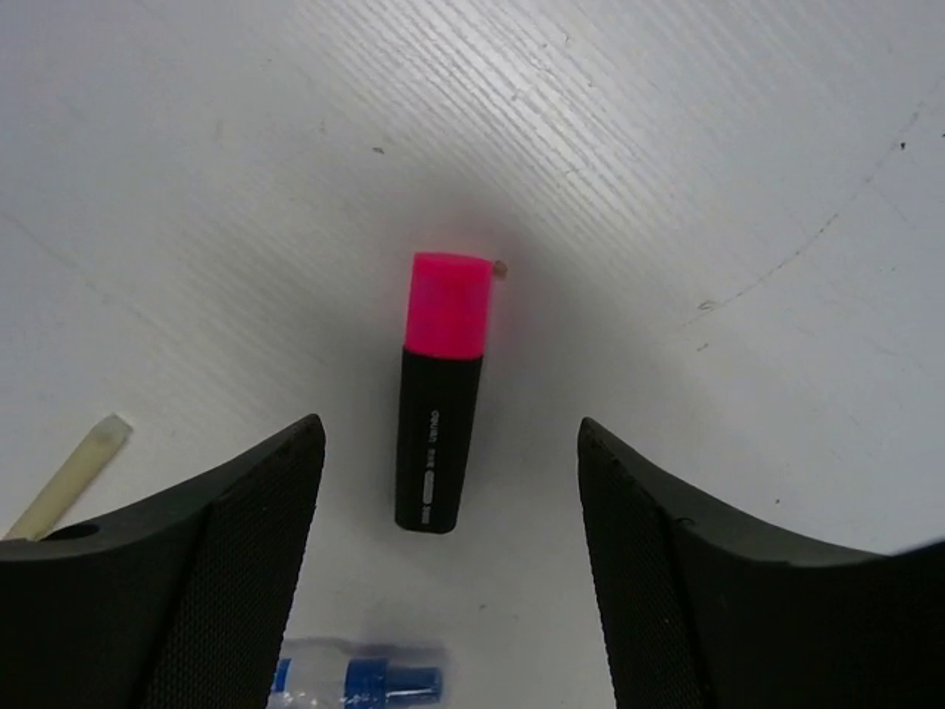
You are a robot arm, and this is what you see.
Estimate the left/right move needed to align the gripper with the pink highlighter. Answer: 0.5 cm left
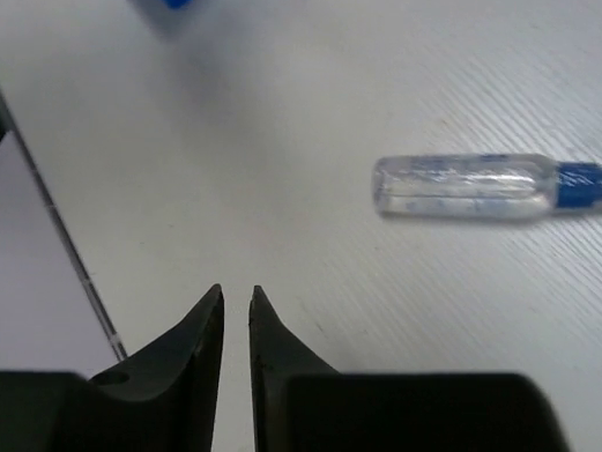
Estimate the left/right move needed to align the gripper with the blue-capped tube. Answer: 11.5 cm right
